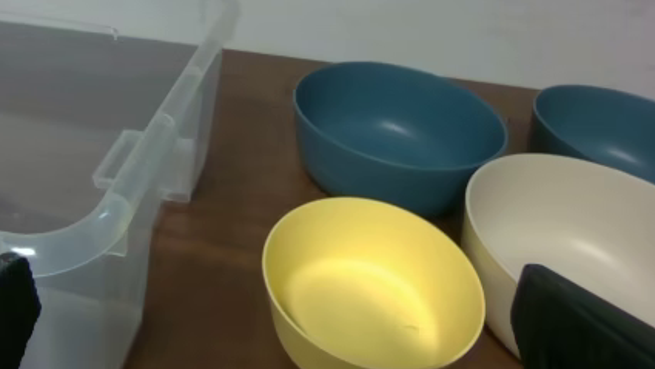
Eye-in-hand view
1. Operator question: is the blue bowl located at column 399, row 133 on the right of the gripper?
Yes
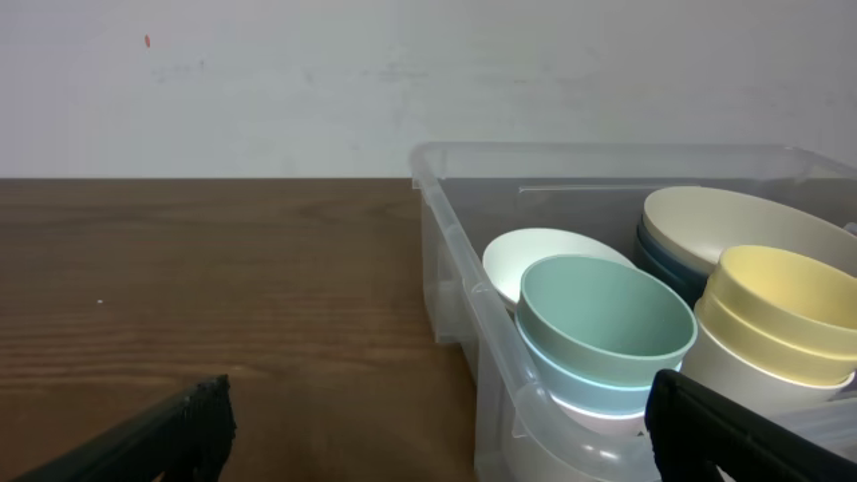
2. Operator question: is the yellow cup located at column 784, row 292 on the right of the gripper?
Yes
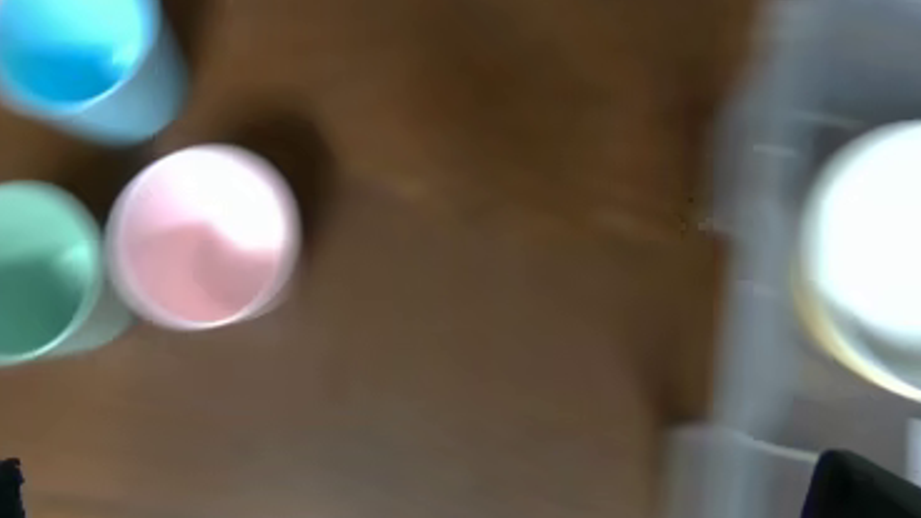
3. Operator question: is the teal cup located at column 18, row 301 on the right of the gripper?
No
